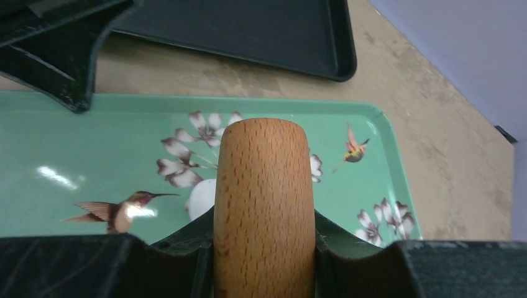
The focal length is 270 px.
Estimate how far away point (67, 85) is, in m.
0.20
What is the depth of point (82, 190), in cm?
21.2
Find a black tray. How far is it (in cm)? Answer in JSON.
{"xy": [288, 34], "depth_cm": 35.2}
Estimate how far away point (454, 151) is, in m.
0.45
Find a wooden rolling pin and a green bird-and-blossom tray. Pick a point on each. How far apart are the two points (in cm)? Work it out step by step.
Wooden rolling pin: at (264, 209), depth ≈ 8.6 cm
Green bird-and-blossom tray: at (90, 164), depth ≈ 21.9 cm
Offset across the image ≈ 14.5 cm
Depth offset = 21.9 - 8.6 = 13.3 cm
Total distance = √(offset across the image² + depth offset²) = √(14.5² + 13.3²) = 19.7 cm
